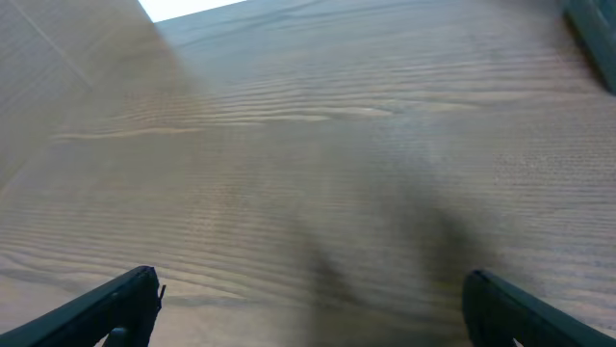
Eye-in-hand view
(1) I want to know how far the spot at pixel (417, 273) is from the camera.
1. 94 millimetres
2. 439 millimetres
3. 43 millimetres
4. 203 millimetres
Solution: 4.
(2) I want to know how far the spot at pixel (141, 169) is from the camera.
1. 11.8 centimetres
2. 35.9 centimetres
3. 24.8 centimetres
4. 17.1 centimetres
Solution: 2.
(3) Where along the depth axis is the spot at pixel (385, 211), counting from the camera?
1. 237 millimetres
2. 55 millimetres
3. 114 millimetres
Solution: 1.
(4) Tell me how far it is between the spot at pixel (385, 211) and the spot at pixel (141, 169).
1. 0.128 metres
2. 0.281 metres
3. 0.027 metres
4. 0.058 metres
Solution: 2.
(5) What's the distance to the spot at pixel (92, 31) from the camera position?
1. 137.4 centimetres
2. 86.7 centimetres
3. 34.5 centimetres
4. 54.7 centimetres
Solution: 4.
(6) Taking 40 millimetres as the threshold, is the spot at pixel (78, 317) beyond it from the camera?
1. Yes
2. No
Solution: 1.
